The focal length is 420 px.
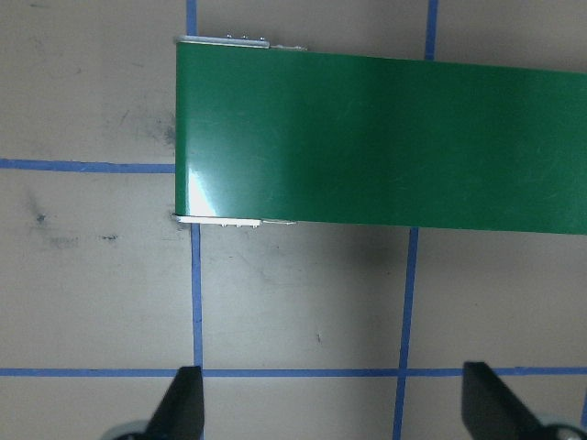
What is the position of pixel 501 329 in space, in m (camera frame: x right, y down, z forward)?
(0.241, 0.134, 0.504)

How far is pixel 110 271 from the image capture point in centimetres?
46.6

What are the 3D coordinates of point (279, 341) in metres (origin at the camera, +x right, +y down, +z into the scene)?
(-0.023, 0.144, 0.492)

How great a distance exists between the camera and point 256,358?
19.50 inches

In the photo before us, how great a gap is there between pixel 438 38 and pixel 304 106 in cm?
17.6

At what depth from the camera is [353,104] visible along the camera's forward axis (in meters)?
0.38

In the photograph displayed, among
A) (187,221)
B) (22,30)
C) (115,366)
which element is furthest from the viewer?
(115,366)

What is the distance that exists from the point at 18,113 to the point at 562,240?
23.89 inches

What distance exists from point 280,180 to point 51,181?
250 millimetres

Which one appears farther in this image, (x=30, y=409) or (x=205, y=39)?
(x=30, y=409)

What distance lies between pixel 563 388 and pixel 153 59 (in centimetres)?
61.2

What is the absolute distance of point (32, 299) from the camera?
1.534ft

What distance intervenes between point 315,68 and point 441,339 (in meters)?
0.34

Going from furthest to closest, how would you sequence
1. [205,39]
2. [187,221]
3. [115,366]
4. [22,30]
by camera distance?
[115,366]
[22,30]
[187,221]
[205,39]

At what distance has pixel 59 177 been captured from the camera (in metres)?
0.45

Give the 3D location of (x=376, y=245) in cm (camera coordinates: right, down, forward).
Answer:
(8.7, 3.1, 47.6)

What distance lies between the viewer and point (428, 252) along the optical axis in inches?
18.94

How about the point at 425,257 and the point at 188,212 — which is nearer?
the point at 188,212

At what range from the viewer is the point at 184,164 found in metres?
0.38

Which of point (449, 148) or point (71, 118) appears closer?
point (449, 148)

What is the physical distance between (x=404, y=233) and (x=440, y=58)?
0.19m

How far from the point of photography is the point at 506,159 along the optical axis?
0.39 m

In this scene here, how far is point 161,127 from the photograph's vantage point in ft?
1.45
